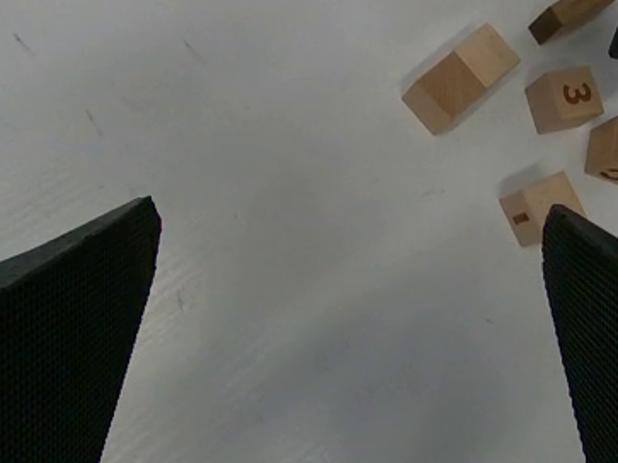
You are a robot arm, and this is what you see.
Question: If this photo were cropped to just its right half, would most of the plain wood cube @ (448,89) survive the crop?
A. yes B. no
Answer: A

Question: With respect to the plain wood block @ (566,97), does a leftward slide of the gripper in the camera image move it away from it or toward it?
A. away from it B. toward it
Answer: A

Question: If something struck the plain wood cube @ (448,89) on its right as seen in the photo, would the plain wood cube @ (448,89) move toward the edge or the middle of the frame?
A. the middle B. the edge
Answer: A

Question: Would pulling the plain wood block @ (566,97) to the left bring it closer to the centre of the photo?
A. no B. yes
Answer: B

